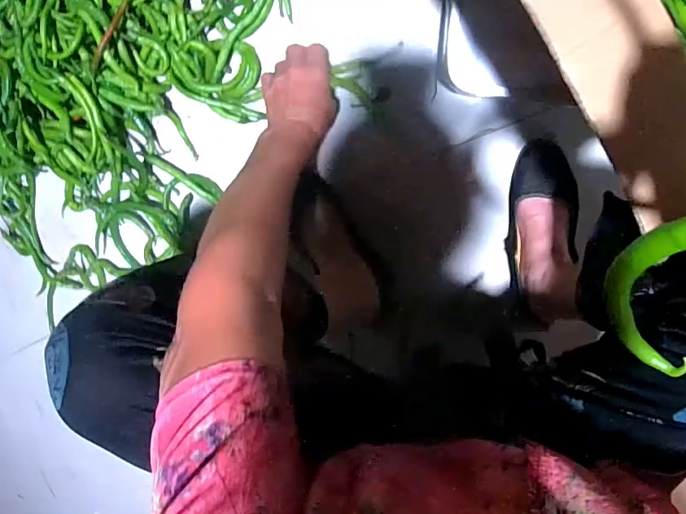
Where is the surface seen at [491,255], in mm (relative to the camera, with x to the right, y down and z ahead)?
(204, -1, 672)

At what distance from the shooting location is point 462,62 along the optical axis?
0.505m

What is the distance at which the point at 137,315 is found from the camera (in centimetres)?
34.7

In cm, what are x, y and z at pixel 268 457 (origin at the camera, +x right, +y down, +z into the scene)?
(-4.4, 10.9, 25.9)

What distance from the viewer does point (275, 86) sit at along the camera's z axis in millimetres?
537

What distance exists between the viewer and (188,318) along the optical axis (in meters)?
0.323

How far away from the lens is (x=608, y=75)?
0.253 meters

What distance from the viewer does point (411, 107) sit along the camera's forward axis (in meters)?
0.613

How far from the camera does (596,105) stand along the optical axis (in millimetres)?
257

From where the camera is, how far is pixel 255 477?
0.806 ft

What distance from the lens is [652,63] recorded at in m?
0.259

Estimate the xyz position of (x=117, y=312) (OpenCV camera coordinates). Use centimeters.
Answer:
(-16.8, 4.3, 34.3)
